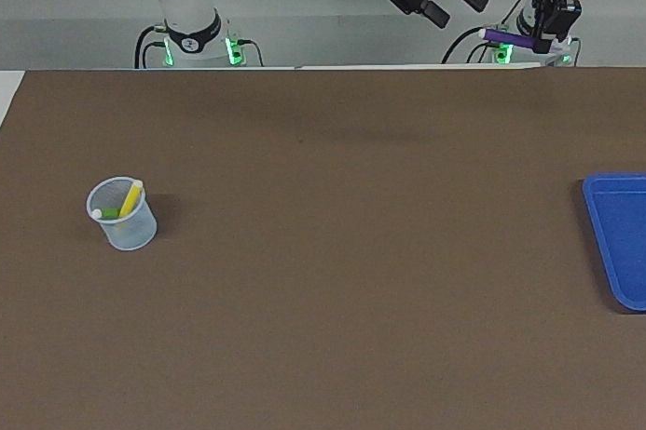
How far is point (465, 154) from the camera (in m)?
1.117
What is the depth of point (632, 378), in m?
0.865
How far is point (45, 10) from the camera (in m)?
1.824
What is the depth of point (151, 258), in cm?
97.2
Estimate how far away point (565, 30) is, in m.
0.725
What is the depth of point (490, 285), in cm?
95.6
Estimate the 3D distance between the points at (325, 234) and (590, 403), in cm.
49.7
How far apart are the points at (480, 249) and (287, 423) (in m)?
0.421
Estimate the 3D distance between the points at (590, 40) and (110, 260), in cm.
173.7
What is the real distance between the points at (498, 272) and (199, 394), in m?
0.510
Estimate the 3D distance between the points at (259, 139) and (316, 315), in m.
0.390
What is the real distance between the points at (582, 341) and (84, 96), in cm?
106.0
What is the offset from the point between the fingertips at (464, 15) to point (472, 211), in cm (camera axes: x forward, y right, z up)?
28.3, 5.8, -27.7
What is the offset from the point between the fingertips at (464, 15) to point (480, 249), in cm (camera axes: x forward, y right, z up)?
23.6, 6.5, -34.1
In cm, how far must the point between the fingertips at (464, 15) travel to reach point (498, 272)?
44.1
